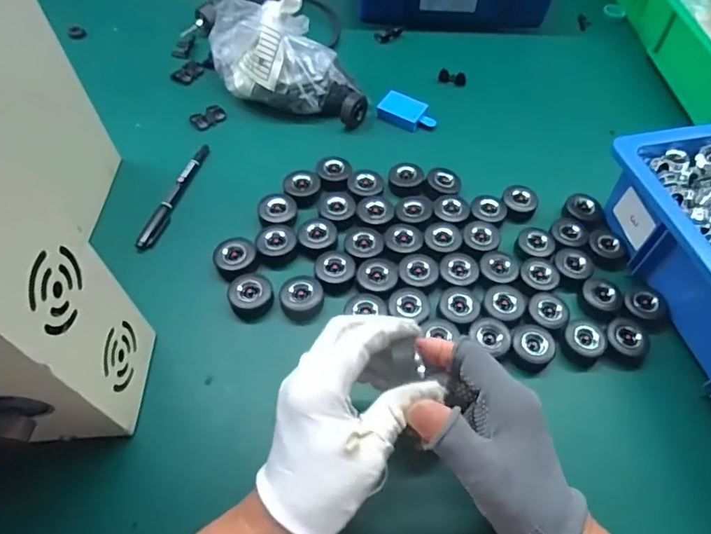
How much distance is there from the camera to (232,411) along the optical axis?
38.8 centimetres

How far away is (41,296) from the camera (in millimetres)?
270

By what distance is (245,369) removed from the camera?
40.7 cm

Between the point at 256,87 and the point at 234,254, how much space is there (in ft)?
0.694

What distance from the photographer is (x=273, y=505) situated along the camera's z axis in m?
0.276

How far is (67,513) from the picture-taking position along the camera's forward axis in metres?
0.355

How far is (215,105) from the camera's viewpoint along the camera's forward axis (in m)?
0.573

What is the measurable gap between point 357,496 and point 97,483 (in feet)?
0.671

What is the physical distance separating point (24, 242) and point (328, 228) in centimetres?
25.4

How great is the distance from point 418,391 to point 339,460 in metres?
0.061

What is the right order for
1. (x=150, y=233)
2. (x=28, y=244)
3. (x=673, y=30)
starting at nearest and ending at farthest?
(x=28, y=244)
(x=150, y=233)
(x=673, y=30)

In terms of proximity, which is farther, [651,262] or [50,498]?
[651,262]

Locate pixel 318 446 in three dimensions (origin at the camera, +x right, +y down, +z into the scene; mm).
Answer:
(-21, 102, 279)

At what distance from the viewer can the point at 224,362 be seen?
408mm

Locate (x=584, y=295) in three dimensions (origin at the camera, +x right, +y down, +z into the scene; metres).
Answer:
(0.213, 0.026, 0.431)

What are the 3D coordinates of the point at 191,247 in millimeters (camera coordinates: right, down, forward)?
(-152, -19, 470)

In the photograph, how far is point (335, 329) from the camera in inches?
12.74

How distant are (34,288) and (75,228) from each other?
0.166ft

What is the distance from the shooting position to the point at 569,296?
1.478ft

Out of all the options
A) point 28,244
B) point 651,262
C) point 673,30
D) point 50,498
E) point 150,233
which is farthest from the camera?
point 673,30

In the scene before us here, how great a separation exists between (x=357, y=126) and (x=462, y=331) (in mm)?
286

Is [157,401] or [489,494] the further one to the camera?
[157,401]

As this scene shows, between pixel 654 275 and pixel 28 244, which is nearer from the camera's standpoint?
pixel 28 244
